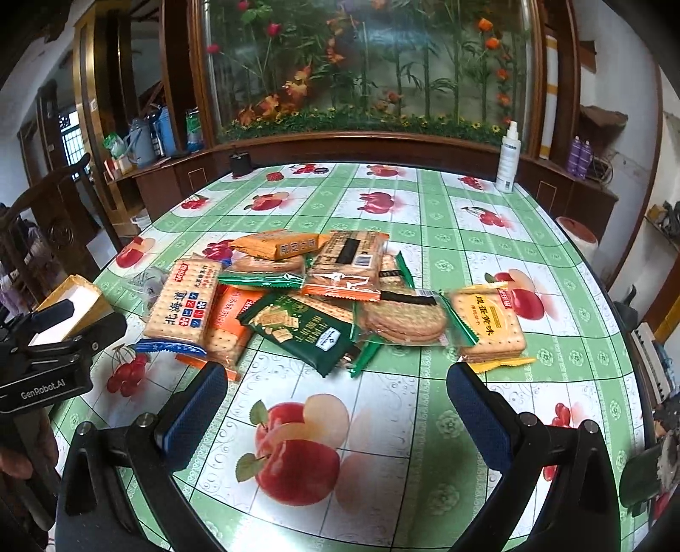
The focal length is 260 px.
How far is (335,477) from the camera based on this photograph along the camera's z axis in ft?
0.458

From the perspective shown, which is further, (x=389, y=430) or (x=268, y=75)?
(x=268, y=75)

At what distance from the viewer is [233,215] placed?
1.425ft

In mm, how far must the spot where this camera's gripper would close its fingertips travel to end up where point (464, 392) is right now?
64

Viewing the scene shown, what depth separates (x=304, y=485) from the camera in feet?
0.442

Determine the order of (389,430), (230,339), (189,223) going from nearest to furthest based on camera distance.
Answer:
(389,430) < (230,339) < (189,223)

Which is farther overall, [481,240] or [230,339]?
[481,240]

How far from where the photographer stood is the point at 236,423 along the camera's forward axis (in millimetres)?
169

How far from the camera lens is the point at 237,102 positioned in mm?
1112

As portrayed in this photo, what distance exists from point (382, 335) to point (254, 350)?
4.46 inches

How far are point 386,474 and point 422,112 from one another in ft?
4.488

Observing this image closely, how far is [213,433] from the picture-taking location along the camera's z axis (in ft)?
0.530

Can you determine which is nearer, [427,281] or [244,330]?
[244,330]

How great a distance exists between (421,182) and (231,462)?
56.4cm

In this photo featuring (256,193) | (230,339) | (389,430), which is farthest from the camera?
(256,193)

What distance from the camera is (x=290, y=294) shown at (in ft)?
0.796

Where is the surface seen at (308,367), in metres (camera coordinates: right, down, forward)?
(-0.023, 0.066, 0.207)

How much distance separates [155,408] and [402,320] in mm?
226

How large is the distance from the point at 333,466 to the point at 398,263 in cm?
20.4

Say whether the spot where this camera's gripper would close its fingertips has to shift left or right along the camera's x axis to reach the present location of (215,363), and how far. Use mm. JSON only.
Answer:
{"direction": "left", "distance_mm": 52}

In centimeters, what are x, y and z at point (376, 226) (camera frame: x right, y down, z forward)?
(5.7, -8.7, 36.9)

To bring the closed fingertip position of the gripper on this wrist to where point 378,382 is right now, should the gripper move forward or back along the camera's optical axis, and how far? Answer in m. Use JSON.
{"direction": "forward", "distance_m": 0.064}

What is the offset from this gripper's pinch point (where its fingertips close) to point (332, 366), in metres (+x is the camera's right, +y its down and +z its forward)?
(-0.005, 0.021, 0.053)

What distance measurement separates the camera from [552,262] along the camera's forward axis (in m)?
0.293

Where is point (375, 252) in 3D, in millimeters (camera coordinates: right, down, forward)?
(37, -33, 247)

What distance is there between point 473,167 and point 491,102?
388 mm

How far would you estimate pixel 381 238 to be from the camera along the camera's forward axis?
278 millimetres
